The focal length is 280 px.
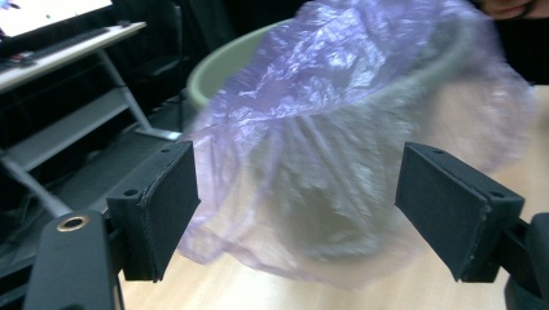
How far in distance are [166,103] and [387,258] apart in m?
2.396

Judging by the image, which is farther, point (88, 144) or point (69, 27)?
point (88, 144)

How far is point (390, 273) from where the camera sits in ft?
0.884

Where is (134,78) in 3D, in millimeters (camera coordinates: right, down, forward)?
(-949, -522, 1887)

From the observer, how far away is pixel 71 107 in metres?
1.797

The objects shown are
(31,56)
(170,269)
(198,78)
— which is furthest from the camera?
(31,56)

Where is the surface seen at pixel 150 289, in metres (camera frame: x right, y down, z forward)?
(-0.140, 0.153, 0.316)

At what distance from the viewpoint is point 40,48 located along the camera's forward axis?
5.078 ft

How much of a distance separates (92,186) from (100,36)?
0.873 m

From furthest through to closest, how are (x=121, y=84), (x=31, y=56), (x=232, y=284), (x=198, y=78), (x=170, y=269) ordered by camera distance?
(x=121, y=84) > (x=31, y=56) > (x=170, y=269) > (x=232, y=284) > (x=198, y=78)

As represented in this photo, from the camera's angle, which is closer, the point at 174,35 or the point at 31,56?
the point at 31,56

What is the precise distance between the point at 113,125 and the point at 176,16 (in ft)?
3.080

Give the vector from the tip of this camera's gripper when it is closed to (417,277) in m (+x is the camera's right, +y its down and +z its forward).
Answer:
(0.124, 0.107, 0.148)

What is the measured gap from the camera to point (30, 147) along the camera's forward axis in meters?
1.556

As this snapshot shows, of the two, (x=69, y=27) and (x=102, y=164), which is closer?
(x=69, y=27)

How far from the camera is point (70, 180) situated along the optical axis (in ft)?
5.982

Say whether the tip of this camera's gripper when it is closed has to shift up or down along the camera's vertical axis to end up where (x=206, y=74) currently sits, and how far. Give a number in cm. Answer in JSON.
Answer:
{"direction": "up", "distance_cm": 8.1}

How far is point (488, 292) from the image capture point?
0.238 m

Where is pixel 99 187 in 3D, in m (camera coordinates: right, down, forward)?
(-1.056, 0.197, 1.680)

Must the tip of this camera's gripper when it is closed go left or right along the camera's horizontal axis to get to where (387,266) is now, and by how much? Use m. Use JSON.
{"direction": "right", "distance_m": 0.101}

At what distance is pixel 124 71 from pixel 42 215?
3.412 ft

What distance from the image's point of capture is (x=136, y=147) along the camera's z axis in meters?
1.959

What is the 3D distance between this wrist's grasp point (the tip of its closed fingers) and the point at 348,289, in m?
0.205

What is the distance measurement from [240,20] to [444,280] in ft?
4.802

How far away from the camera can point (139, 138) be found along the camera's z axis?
6.730ft

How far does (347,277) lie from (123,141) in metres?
2.180

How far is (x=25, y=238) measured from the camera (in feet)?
4.785
